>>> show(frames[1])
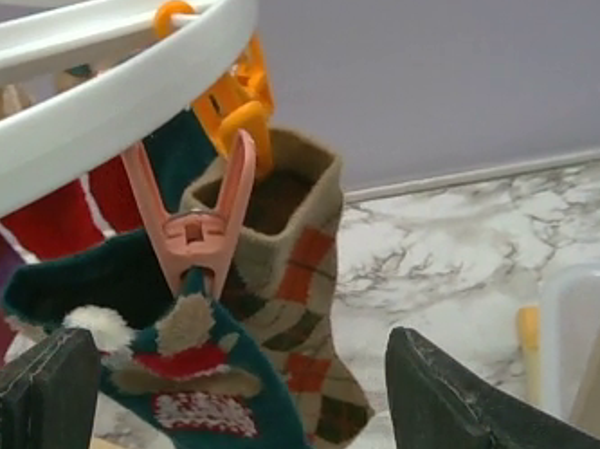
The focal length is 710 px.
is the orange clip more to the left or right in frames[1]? left
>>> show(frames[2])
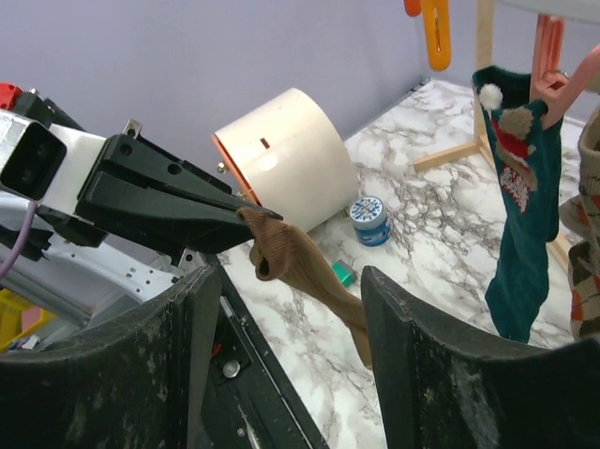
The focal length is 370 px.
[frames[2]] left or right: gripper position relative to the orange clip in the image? left
